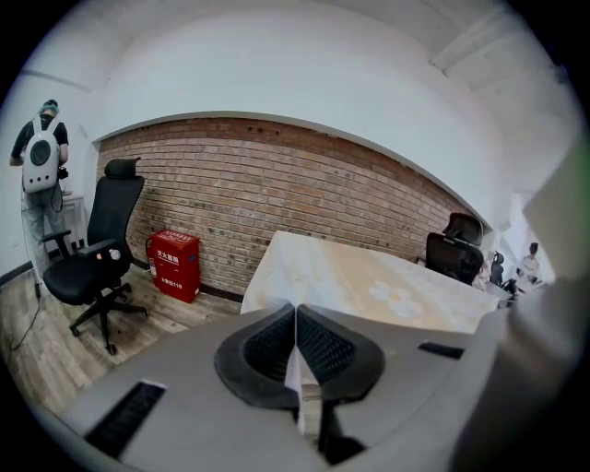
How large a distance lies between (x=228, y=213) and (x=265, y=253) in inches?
26.87

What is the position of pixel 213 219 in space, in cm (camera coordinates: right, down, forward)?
(-67.5, -13.8, 101.7)

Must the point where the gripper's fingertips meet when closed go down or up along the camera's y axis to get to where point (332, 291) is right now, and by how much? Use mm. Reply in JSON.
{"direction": "down", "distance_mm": 105}

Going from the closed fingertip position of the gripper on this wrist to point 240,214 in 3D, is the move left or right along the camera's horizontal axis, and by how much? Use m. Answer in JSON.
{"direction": "left", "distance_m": 0.443}

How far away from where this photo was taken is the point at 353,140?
0.819 metres

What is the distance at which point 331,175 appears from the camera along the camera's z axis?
0.951 meters

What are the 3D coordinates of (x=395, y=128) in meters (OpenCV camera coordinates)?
(0.720, -0.790, 0.727)

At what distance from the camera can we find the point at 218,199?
97.4 cm

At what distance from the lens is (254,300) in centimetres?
28.4

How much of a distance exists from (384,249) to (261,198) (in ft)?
3.718

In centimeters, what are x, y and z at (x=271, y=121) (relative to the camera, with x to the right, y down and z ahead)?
(-17.7, -80.8, 79.3)

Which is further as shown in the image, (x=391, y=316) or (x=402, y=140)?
(x=402, y=140)

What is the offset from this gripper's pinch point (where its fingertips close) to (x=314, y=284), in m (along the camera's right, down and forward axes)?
(0.045, 0.088, 0.287)

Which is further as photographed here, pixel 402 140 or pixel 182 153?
pixel 182 153

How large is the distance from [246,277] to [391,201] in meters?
1.411

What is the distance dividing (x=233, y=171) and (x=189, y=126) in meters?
0.613

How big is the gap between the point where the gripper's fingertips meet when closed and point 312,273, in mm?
358

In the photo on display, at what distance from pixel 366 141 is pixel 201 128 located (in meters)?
1.260

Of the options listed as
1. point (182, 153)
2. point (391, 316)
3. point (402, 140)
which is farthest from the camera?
point (182, 153)

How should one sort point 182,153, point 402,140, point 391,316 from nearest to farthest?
point 391,316, point 402,140, point 182,153

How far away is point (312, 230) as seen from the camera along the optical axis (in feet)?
3.467

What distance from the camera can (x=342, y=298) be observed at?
1.164 feet

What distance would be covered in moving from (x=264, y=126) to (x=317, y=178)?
1.822 ft

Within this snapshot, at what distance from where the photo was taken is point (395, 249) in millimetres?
1129

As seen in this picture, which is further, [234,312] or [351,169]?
[234,312]

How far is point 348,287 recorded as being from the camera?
0.415m

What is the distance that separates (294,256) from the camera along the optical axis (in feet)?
1.823
